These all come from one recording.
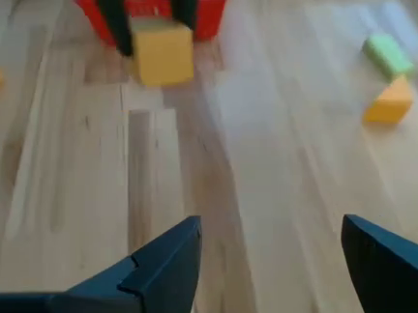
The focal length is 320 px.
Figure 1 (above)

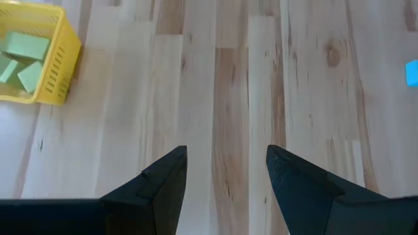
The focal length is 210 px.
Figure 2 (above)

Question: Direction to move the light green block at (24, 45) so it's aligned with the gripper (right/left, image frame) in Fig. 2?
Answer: right

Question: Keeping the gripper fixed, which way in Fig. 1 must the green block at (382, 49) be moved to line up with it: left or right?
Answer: left

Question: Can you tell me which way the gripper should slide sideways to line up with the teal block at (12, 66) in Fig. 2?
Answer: left

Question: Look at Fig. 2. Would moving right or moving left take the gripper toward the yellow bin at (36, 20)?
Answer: left

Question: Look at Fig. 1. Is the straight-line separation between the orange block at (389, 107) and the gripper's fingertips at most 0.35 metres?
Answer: Yep.

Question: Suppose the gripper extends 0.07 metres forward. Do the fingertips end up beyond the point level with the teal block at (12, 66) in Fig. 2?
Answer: Nope.

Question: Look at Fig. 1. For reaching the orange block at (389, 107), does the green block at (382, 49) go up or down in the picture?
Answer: down

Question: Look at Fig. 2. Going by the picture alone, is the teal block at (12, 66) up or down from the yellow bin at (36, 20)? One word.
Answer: down

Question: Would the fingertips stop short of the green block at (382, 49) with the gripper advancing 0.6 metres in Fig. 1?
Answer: Nope.

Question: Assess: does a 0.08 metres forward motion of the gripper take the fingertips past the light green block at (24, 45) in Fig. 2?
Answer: Nope.

